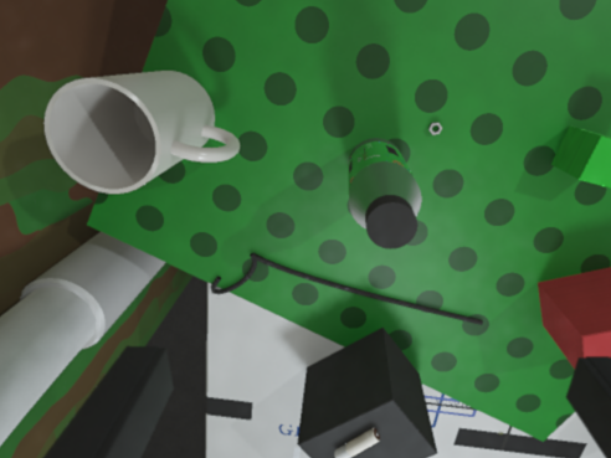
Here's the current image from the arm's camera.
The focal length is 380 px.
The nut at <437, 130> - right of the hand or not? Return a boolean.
true
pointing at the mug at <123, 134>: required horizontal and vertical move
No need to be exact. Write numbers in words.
eighteen centimetres left, zero centimetres up
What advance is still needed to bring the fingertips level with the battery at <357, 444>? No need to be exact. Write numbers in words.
sixteen centimetres
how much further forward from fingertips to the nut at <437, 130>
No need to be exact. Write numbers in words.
twenty-six centimetres
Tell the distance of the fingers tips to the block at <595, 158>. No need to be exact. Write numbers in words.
twenty-nine centimetres
